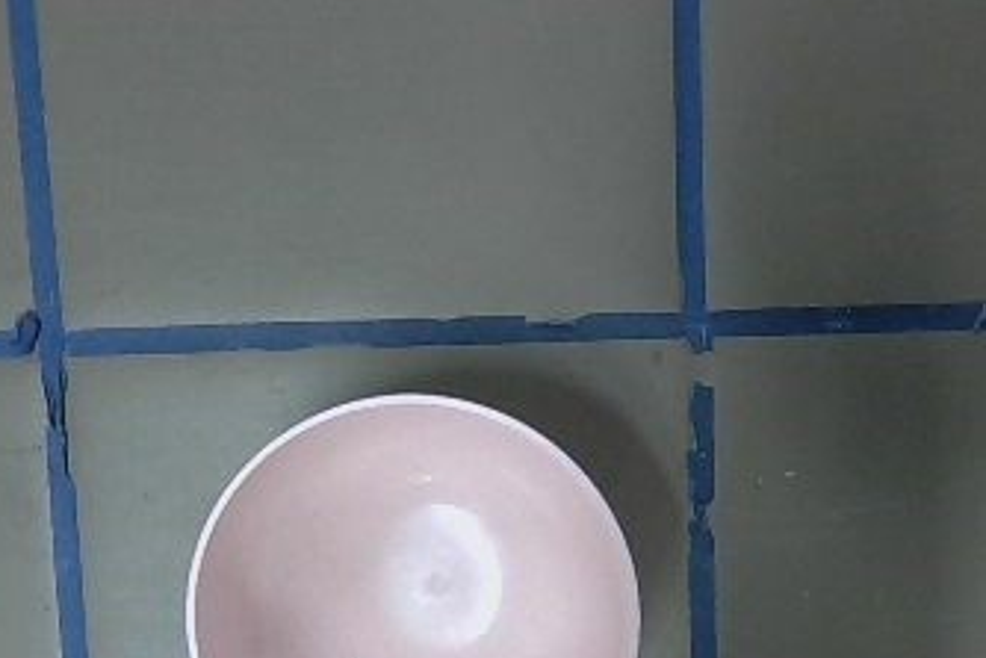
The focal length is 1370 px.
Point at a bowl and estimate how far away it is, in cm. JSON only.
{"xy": [411, 591], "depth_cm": 51.3}
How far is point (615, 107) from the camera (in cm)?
49.5
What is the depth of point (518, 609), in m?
0.51
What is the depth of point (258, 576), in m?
0.49
